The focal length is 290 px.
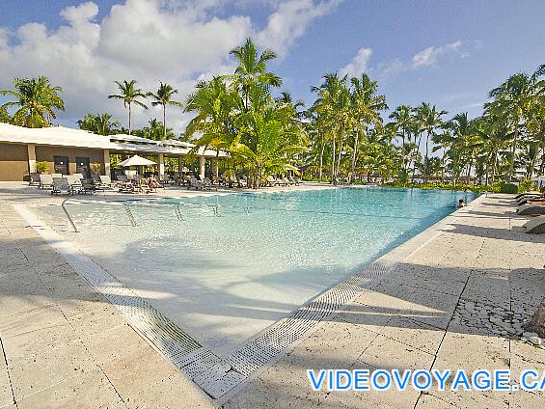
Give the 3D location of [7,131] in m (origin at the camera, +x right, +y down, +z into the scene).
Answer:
(-17.42, -4.80, 19.08)

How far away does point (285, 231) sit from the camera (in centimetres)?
896

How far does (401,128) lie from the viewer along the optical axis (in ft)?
154

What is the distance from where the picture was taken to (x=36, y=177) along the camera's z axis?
61.9 ft

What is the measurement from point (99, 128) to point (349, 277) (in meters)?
40.7

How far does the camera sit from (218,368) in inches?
95.5

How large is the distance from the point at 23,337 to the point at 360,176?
57.5m

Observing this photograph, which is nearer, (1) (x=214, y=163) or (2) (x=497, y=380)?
(2) (x=497, y=380)

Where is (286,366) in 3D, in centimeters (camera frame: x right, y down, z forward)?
(13, 137, 243)

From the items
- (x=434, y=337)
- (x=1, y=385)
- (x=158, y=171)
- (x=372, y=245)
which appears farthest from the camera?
(x=158, y=171)

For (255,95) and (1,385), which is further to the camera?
(255,95)

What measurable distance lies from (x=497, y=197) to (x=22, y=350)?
2625 centimetres

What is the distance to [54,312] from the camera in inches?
127

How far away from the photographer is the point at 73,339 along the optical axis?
2.74 m

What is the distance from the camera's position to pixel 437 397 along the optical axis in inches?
82.3

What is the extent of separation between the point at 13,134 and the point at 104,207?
13.4 metres

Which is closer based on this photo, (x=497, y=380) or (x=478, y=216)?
(x=497, y=380)

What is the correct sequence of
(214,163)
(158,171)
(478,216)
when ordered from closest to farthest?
(478,216), (158,171), (214,163)

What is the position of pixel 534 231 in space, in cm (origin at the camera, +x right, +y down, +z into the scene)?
(726, 73, 778)

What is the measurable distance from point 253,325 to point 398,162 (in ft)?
175

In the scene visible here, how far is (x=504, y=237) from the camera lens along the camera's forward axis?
24.4 ft

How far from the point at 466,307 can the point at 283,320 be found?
231cm

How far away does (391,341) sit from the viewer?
2.77 metres
